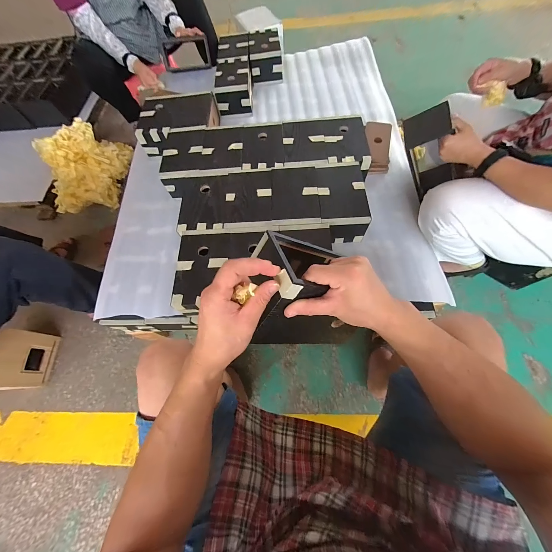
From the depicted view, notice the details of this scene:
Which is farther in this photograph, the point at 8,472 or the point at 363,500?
the point at 8,472

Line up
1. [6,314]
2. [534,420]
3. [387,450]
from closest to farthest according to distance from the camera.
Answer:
[534,420] < [387,450] < [6,314]

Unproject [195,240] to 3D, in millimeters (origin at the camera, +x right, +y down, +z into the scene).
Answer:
(-220, -97, 656)

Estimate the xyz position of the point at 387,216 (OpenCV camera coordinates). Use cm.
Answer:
(35.9, -19.1, 77.2)

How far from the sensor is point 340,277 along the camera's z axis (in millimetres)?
286

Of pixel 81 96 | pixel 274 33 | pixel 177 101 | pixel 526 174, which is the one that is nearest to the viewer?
pixel 526 174

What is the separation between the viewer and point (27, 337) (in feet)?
2.754

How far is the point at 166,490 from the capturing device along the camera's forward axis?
27.3 centimetres

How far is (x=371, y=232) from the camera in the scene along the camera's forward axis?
758 mm

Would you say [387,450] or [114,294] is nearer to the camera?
[387,450]

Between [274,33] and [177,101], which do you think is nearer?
[177,101]

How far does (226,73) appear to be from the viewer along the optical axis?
101.4 cm

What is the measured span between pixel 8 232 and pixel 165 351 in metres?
0.968

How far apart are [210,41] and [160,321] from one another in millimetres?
1537

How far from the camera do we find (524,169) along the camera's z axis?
544 millimetres

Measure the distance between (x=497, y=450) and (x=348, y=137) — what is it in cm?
83.3

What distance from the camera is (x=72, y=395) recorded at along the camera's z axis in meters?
0.898

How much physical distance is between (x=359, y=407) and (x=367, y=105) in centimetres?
122.4

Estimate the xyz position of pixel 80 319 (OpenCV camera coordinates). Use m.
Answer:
(-0.791, 0.177, 0.971)

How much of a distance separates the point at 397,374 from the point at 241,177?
0.663m

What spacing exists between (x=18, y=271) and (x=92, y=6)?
132.1 centimetres

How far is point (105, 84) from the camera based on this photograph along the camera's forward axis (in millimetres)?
1292

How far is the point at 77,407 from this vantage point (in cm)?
86.8
